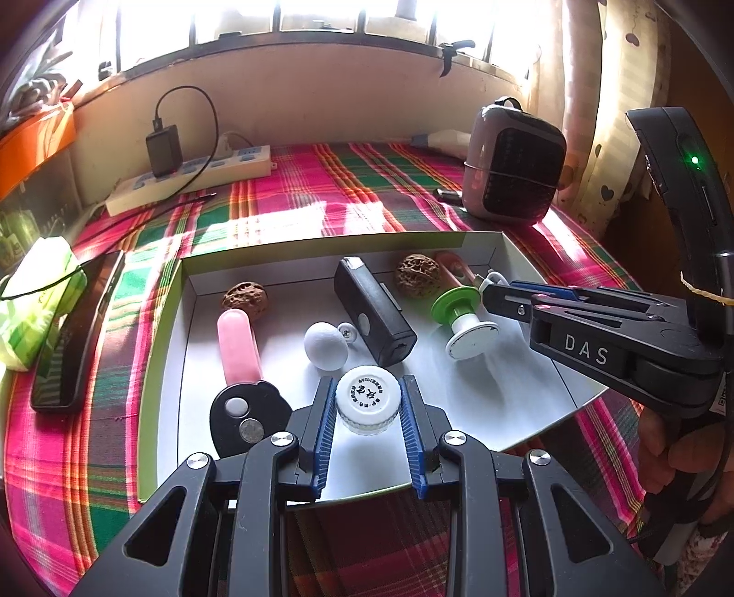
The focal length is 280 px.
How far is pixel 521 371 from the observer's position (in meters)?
0.159

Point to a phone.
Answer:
(75, 330)

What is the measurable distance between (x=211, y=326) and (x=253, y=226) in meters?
0.116

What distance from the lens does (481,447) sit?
0.072 m

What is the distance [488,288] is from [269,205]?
222mm

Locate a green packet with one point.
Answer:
(34, 303)

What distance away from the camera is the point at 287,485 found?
6.4 centimetres

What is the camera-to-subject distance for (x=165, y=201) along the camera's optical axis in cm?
27.7

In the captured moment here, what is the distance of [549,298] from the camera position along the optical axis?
0.376ft

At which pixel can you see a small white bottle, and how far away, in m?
(367,404), 0.106 m

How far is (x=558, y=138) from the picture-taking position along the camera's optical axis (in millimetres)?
205

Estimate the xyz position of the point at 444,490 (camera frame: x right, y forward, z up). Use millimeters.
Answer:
(21, 64, -49)

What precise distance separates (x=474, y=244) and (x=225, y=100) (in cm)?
43.1

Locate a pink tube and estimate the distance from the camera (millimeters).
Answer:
(238, 344), 128 millimeters

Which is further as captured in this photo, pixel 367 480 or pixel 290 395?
pixel 290 395

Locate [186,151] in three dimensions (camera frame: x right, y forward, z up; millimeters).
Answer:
(-296, 340, 264)

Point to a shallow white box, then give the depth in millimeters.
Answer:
[518,395], 148 millimeters

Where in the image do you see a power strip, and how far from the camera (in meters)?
(229, 170), 0.294 meters

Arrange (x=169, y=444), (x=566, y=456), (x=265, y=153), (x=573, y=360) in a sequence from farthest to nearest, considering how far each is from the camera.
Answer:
1. (x=265, y=153)
2. (x=566, y=456)
3. (x=169, y=444)
4. (x=573, y=360)

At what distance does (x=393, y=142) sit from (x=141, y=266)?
46.5cm

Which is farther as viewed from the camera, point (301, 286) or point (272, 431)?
point (301, 286)

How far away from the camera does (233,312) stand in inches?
5.43

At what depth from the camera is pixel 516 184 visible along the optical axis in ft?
0.797
